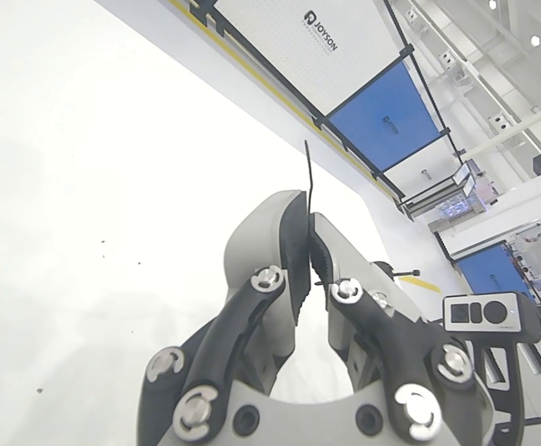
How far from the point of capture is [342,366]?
1.155 ft

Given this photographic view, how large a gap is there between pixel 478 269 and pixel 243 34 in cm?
428.0

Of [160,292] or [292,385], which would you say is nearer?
[160,292]

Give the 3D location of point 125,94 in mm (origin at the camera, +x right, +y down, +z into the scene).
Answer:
(-146, -132, 315)

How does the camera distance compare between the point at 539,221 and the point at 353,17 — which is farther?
the point at 539,221

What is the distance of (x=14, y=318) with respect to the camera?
6.89 inches

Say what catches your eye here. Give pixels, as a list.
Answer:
- zip tie (309, 191)

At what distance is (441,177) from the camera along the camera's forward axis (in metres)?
3.474

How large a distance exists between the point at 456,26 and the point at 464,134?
82.53 inches

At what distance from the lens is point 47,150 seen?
9.06 inches

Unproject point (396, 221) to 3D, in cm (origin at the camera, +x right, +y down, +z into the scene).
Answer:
(156.9, -1.4, 338.0)

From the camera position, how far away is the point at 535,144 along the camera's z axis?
3950 millimetres

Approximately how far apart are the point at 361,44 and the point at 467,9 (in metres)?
4.419

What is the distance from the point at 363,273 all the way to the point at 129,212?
0.216 metres

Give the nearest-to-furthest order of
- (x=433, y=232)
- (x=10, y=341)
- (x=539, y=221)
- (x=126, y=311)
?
(x=10, y=341)
(x=126, y=311)
(x=539, y=221)
(x=433, y=232)

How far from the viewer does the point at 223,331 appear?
8.1cm

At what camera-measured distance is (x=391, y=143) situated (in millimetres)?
3062

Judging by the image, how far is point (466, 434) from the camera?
58mm
